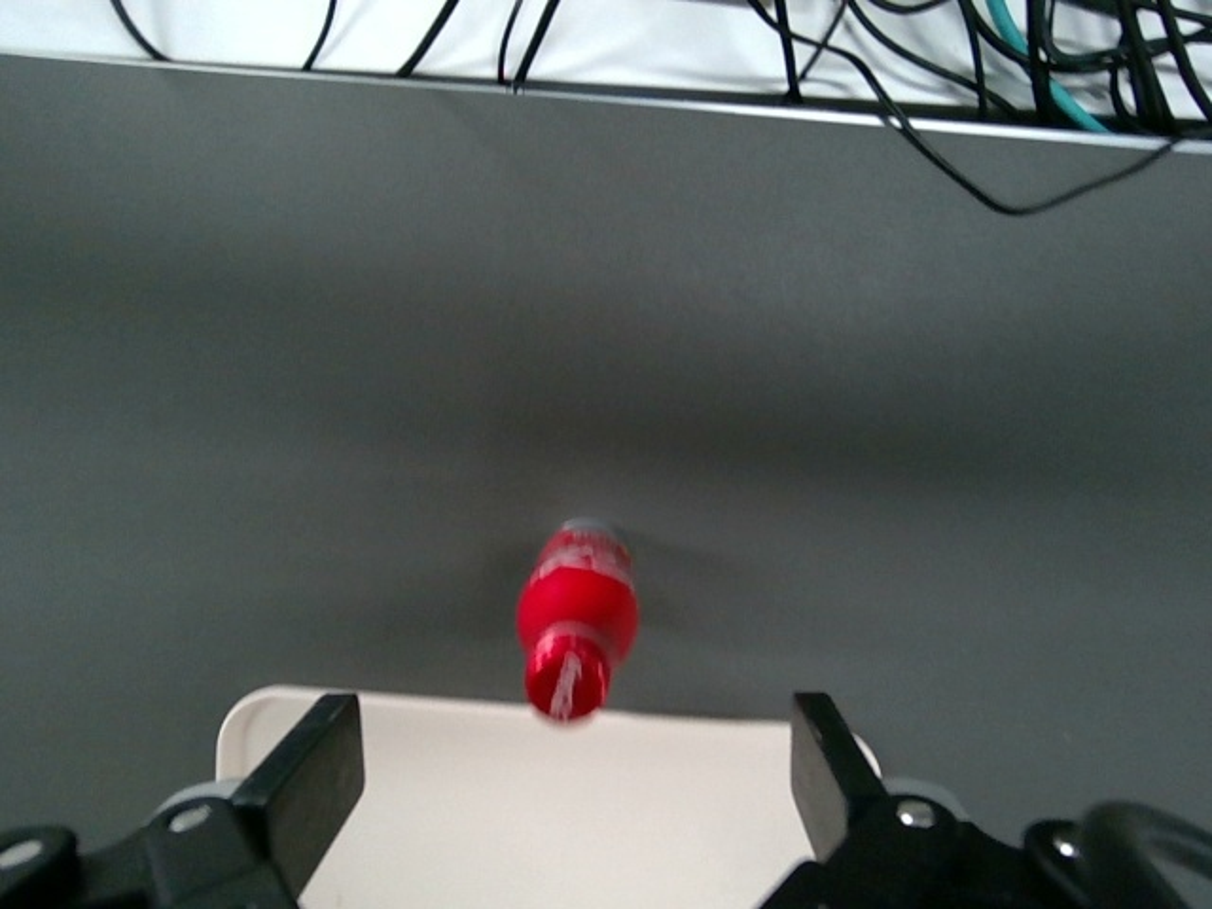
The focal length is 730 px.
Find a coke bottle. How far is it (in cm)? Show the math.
Pixel: (578, 618)
Edge pixels: (521, 595), (629, 651)
Size in the image = √((629 − 521)² + (651 − 595)²) = 122 px
Real size ≈ 5.0 cm
Distance from the camera = focal length × real size / size in the image = 730 × 5.0 / 122 = 29.9 cm
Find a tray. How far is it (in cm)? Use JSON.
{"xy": [682, 815], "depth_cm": 42.5}
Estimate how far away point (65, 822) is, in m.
0.42
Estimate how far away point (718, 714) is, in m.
0.42
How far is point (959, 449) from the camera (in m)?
0.41
